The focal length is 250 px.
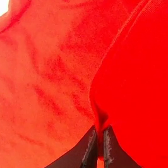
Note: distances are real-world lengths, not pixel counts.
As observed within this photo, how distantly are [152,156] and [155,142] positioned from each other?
0.50 inches

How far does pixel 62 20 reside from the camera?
0.198 meters

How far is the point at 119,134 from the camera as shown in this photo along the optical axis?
18.4cm

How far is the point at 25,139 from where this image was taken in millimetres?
238

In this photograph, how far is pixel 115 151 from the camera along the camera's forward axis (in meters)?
0.099

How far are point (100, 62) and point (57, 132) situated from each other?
0.251 feet

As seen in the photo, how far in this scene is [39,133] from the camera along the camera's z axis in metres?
0.232

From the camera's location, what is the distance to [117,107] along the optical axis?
7.09 inches

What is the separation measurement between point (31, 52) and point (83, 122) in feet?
0.240

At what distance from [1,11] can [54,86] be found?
0.074 m

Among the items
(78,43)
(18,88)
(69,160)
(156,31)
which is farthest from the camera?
(18,88)

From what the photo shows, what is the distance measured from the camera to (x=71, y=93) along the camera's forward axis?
213 millimetres

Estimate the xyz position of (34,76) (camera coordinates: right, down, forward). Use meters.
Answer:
(-0.042, -0.006, 0.220)

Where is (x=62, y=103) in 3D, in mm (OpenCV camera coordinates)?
(-19, 17, 218)

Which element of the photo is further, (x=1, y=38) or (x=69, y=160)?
(x=1, y=38)

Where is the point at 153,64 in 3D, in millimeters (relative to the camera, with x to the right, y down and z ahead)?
(50, -14, 174)

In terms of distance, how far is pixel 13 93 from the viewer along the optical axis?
230mm

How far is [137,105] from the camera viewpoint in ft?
0.591

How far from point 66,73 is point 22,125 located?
0.224 ft

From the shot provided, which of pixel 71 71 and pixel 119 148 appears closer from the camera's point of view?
pixel 119 148

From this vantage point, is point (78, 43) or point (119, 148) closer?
point (119, 148)

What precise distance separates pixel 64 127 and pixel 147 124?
7.7 centimetres

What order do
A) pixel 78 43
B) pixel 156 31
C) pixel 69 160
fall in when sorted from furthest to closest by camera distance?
pixel 78 43 > pixel 156 31 > pixel 69 160
